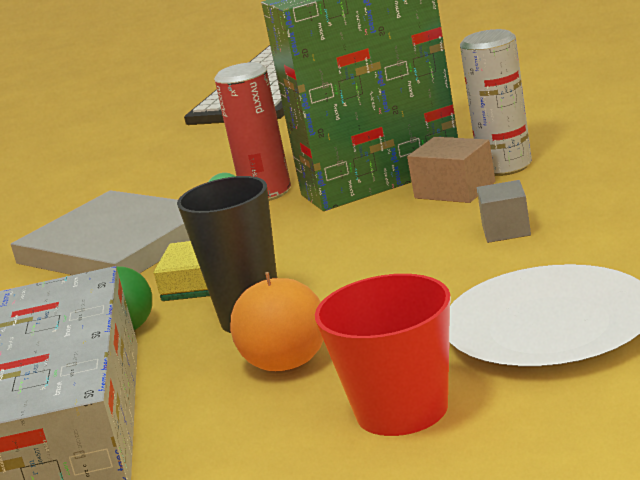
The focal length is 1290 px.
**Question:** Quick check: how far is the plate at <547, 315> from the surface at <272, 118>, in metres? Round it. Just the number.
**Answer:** 0.4

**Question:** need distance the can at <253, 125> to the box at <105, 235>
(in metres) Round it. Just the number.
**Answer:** 0.2

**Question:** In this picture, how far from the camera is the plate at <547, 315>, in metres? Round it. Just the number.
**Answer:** 1.0

